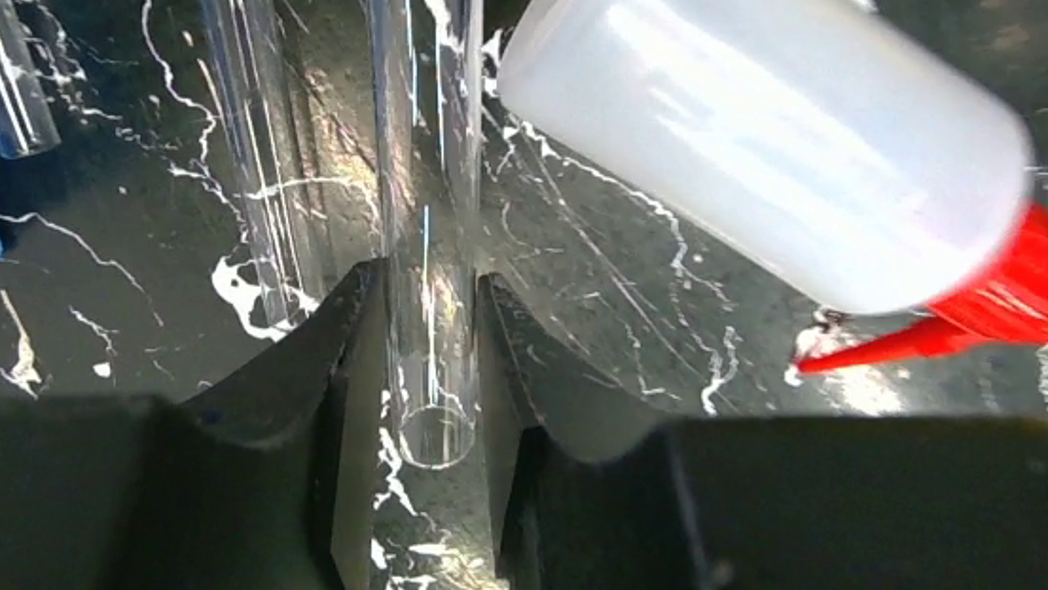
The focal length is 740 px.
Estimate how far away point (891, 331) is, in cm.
21.7
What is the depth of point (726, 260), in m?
0.211
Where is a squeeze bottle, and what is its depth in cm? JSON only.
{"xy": [677, 50], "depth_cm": 14.1}
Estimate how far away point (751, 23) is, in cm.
13.9
